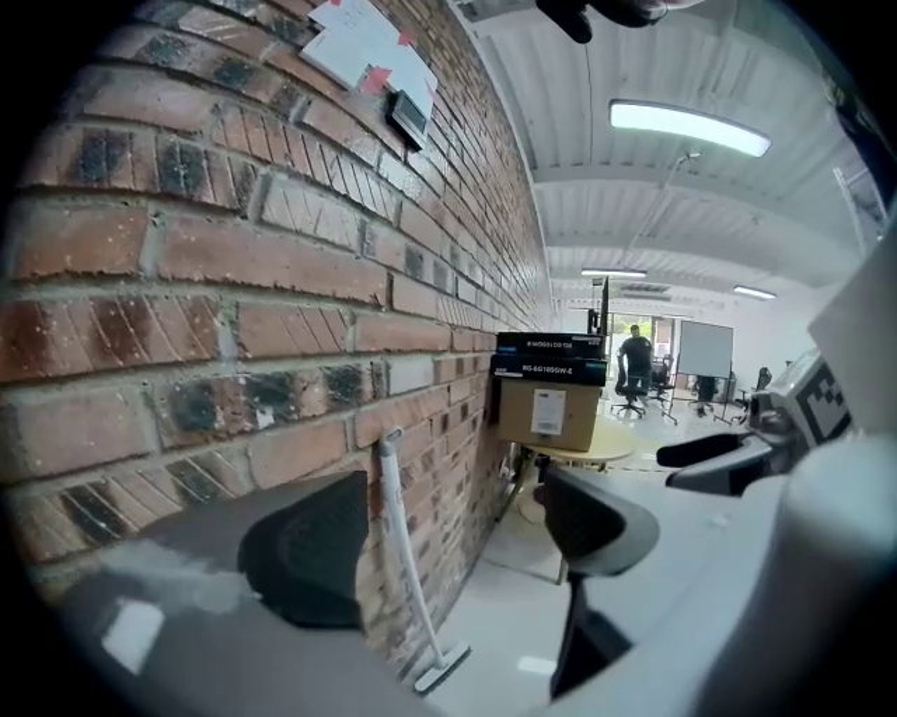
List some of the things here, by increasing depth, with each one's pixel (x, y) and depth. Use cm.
1. brown cardboard box: [562, 416], 63.0 cm
2. black box: [538, 369], 63.6 cm
3. white paper sheet: [548, 406], 64.6 cm
4. black box: [513, 343], 72.9 cm

